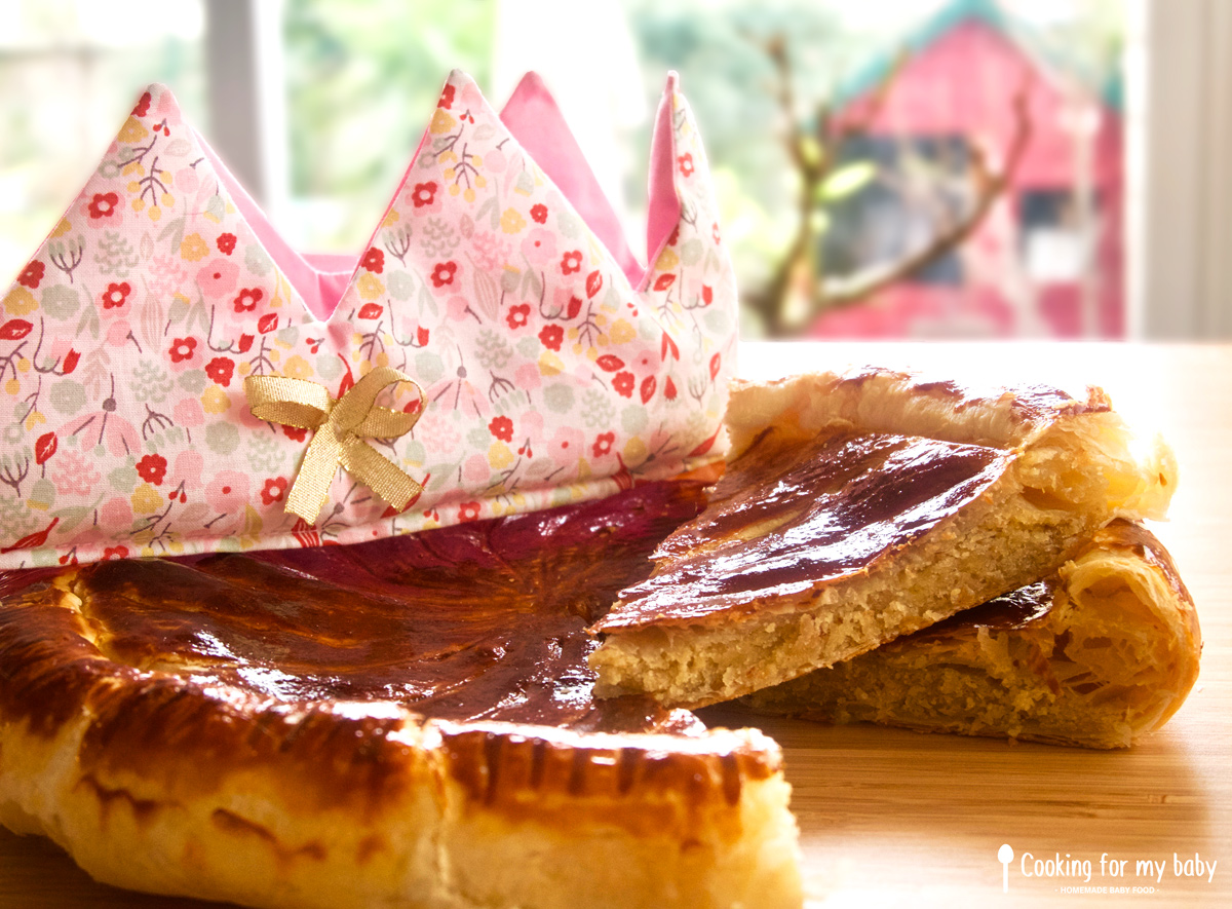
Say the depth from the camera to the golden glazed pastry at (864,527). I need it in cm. Estimated at 39.1 centimetres.
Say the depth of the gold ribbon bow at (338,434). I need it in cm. Estimated at 42.5 centimetres.
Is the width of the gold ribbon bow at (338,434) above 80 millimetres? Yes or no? no
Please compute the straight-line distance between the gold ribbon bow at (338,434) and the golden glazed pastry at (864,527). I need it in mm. Roughly 119 millimetres in a straight line.
